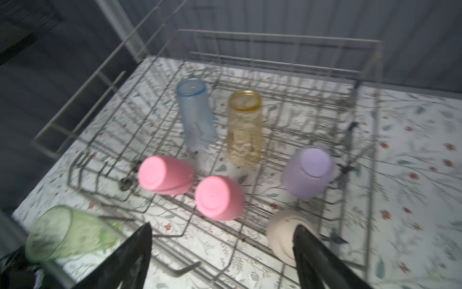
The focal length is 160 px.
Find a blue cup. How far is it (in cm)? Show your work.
Position in the image: (196, 116)
Endpoints: (180, 116), (211, 111)
Size in the image = √((211 − 180)² + (116 − 111)²) = 31 px
Actual size ≈ 6.9 cm
Depth = focal length × actual size ÷ size in the image = 160 × 6.9 ÷ 31 = 35.6 cm
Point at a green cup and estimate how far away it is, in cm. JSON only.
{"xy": [68, 232], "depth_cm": 28.0}
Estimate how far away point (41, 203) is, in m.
0.479
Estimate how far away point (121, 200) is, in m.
0.436
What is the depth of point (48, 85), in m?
0.540
